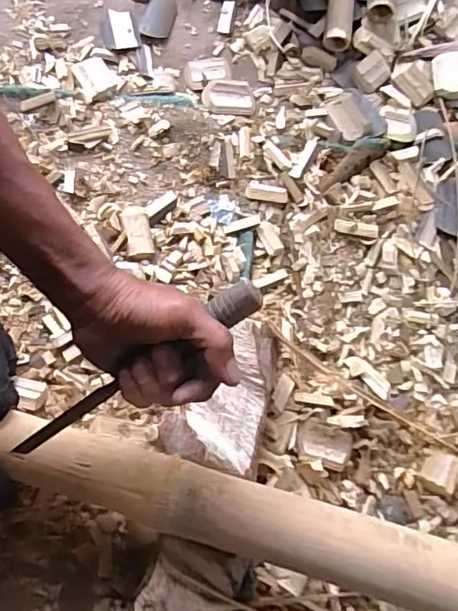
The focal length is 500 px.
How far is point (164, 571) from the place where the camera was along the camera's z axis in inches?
19.29

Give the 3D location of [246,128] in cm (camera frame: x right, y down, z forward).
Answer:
(2.1, -22.1, 59.8)

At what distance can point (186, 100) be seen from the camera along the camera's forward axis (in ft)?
1.919

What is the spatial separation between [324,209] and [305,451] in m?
0.260

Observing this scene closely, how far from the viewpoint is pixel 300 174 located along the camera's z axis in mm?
599

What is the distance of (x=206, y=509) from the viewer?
1.506 ft

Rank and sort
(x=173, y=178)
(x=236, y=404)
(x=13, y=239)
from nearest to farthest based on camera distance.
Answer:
(x=13, y=239)
(x=236, y=404)
(x=173, y=178)

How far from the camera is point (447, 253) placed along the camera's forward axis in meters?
0.624

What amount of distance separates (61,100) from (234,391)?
38.2 centimetres

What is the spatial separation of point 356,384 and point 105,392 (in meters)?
0.279

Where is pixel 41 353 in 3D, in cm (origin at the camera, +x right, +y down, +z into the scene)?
(-19.8, 4.7, 52.8)

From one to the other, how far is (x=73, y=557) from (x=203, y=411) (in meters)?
0.180

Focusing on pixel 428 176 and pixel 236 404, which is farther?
pixel 428 176

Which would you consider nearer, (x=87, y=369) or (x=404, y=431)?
(x=87, y=369)

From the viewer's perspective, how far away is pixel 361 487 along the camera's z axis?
57.8 cm

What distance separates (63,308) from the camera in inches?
14.85

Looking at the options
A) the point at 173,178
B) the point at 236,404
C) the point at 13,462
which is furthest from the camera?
the point at 173,178

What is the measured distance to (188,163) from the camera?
0.580 metres

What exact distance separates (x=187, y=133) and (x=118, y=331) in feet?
0.991

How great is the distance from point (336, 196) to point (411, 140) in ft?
0.409

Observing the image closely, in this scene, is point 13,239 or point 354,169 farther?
point 354,169

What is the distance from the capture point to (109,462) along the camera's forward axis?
1.531 feet

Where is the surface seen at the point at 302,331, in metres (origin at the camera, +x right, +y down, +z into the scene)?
(0.076, 0.020, 0.588)
